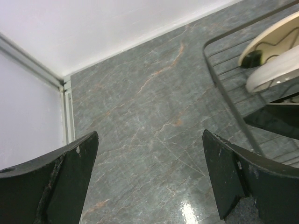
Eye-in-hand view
How much more must the gripper move forward for its fingers to be level with the dish rack at (229, 95)?
approximately 190 mm
What lateral correction lines the TCP up with the dish rack at (229, 95)?
163 mm right
